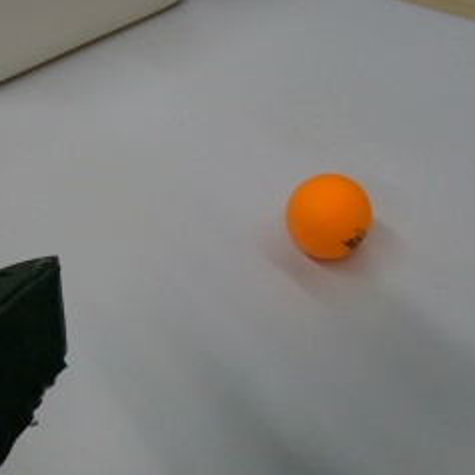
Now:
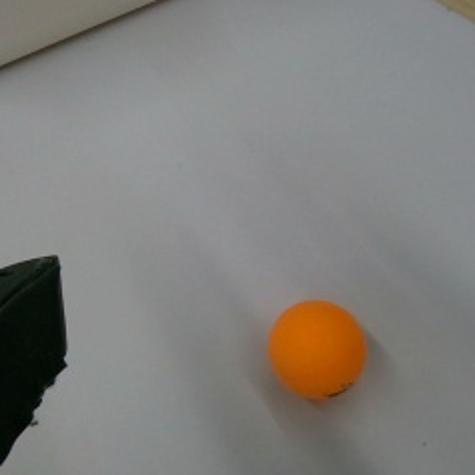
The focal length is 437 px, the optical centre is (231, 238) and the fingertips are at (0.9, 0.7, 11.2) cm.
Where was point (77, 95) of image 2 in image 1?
[81, 90]
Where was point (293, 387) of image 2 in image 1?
[308, 248]
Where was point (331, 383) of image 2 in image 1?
[344, 228]
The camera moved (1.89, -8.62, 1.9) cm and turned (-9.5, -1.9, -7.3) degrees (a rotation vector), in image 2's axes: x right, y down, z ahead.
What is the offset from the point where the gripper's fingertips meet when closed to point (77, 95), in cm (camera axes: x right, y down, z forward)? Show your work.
In image 1: (81, 90)
Lens distortion: small
With the camera's turn undone = (81, 90) rotated by (9.5, 1.9, 7.3) degrees = (112, -13)
Shift in y = -13 − 95 = -108 px
Pixels from centre = -13 − 238 = -251 px
Depth = (focal length × move down − pixels from centre × move ahead) / shift = (437 × (-8.62) − (-251) × 1.9) / (-108) = (-3766.94 − (-476.9)) / (-108) = -3290.04 / (-108) = 30.5 cm
Right of the camera = (x − centre x) × depth / focal length = (77 − 231) × 30.5 / 437 = -10.7 cm
Down from the camera = (y − centre y) × depth / focal length = (95 − 238) × 30.5 / 437 = -10.0 cm
From the fingertips = (right, down, depth) − fingertips = (-10.7, -10.0, 30.5) − (0.9, 0.7, 11.2) = (-11.6, -10.7, 19.3) cm
Between the fingers? no
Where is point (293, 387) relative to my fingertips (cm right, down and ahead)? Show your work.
In image 1: (308, 248)
Lens distortion: small
With the camera's turn undone = (308, 248) rotated by (9.5, 1.9, 7.3) degrees = (326, 186)
Shift in y = 186 − 387 = -201 px
Pixels from centre = 186 − 238 = -52 px
Depth = (focal length × move down − pixels from centre × move ahead) / shift = (437 × (-8.62) − (-52) × 1.9) / (-201) = (-3766.94 − (-98.8)) / (-201) = -3668.14 / (-201) = 18.2 cm
Right of the camera = (x − centre x) × depth / focal length = (293 − 231) × 18.2 / 437 = 2.6 cm
Down from the camera = (y − centre y) × depth / focal length = (387 − 238) × 18.2 / 437 = 6.2 cm
From the fingertips = (right, down, depth) − fingertips = (2.6, 6.2, 18.2) − (0.9, 0.7, 11.2) = (1.7, 5.5, 7.0) cm
Between the fingers? no
